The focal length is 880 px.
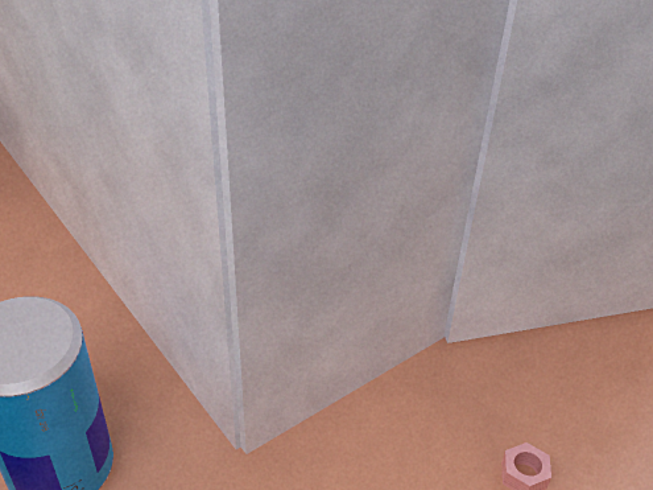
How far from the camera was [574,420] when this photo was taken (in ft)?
1.851

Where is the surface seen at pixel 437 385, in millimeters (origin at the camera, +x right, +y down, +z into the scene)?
(72, 92, 580)

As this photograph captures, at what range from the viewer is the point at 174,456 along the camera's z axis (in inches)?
21.00

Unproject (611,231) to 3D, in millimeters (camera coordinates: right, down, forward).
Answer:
(176, -8, 561)

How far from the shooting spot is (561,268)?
57.5 centimetres

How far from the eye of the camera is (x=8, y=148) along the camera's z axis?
73.4 centimetres

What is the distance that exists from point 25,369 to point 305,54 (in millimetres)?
208

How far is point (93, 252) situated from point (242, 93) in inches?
12.53

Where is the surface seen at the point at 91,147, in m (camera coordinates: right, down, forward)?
(-0.142, -0.059, 0.525)

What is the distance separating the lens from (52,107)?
1.845 feet

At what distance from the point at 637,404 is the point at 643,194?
136 millimetres

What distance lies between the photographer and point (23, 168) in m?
0.718

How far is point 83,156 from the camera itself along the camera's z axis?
548 millimetres

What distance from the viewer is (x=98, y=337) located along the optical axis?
59.8 centimetres

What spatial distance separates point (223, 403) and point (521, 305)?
0.211m

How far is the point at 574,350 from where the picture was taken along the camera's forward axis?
605 mm
